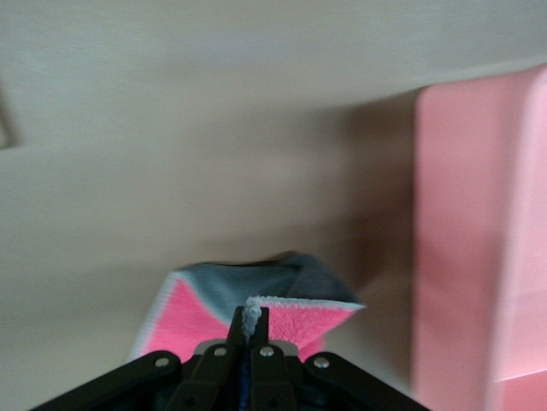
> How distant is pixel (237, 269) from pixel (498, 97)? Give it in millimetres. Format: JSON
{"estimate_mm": 189}
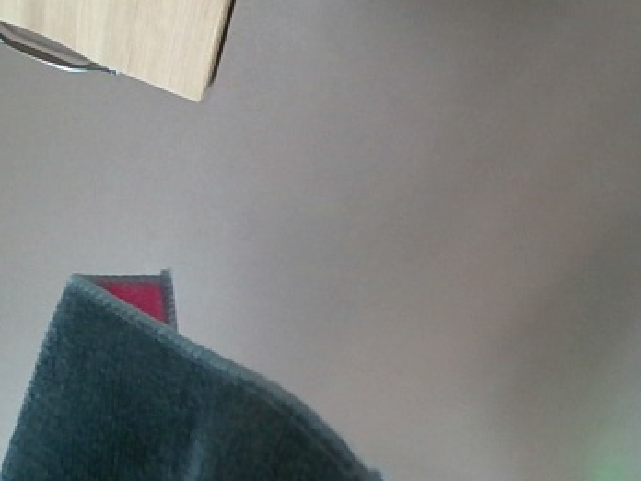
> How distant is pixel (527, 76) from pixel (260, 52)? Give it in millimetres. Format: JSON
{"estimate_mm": 179}
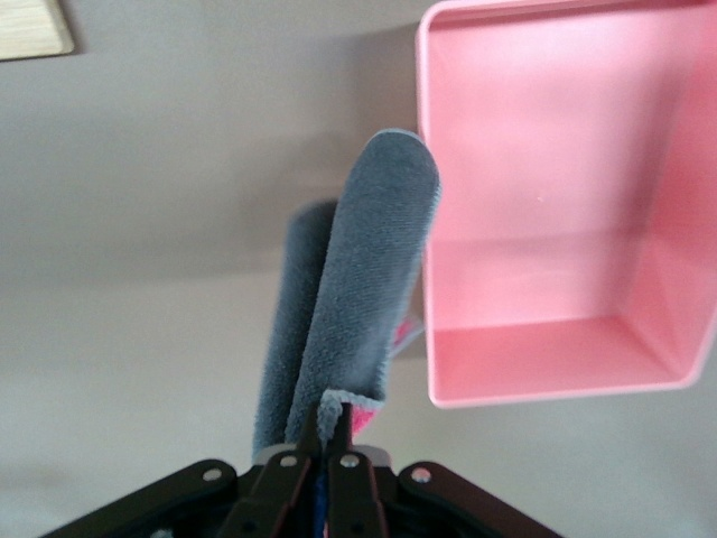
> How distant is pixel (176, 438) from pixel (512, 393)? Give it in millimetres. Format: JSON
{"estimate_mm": 427}
